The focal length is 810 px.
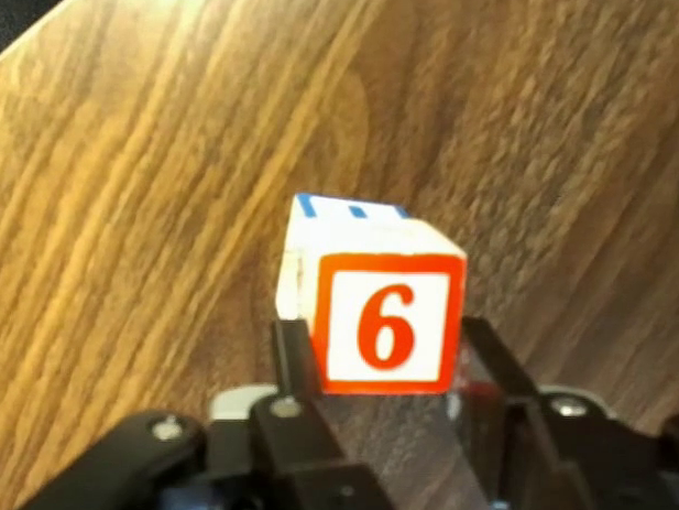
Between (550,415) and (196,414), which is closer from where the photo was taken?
(550,415)

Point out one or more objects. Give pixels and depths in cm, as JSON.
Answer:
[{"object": "small block", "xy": [389, 328], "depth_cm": 16.5}]

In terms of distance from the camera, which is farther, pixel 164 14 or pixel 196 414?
pixel 196 414

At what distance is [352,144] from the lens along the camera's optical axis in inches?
8.52

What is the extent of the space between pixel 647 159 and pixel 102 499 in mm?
179

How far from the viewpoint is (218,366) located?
0.755 feet

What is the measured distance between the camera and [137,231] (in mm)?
216

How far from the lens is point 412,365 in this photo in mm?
168

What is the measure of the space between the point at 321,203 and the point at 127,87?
5.8cm

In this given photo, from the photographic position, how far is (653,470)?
108mm

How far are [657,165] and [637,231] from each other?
0.018m

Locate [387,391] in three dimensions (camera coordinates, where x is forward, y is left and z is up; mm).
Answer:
(168, -10, -28)

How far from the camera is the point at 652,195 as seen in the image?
231 millimetres

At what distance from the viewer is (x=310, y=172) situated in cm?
21.7

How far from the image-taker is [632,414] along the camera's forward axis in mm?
251

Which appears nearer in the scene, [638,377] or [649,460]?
[649,460]

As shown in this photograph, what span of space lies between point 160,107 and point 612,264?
0.131m

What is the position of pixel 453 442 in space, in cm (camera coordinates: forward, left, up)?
(24.7, -3.4, -5.6)
